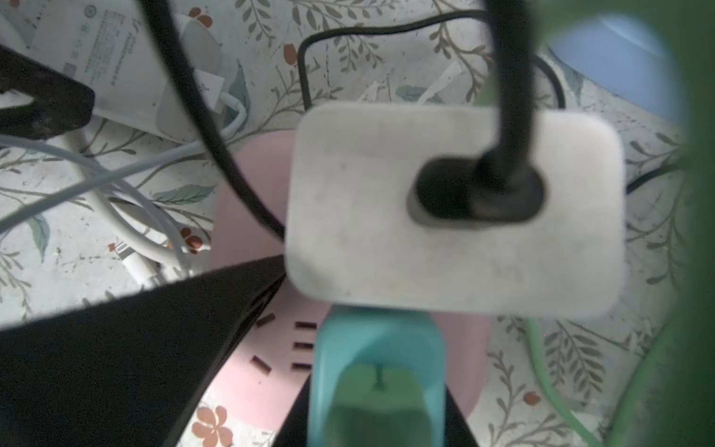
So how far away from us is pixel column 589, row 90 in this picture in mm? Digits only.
129
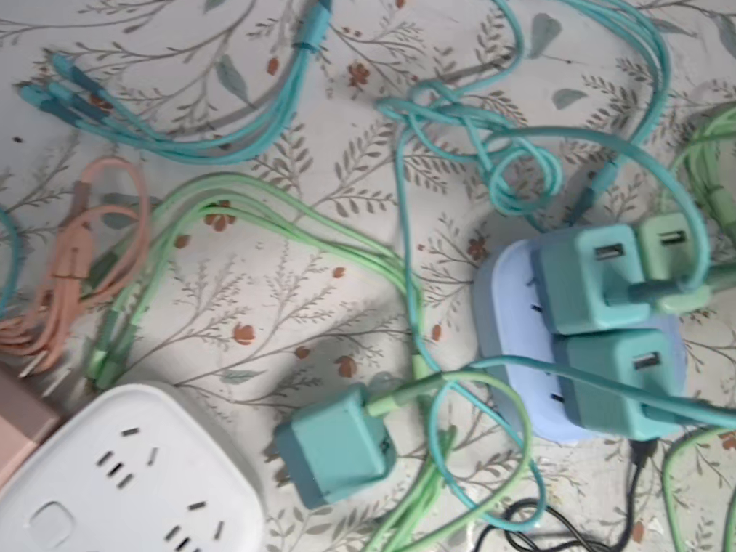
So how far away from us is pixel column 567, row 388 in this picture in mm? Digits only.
236
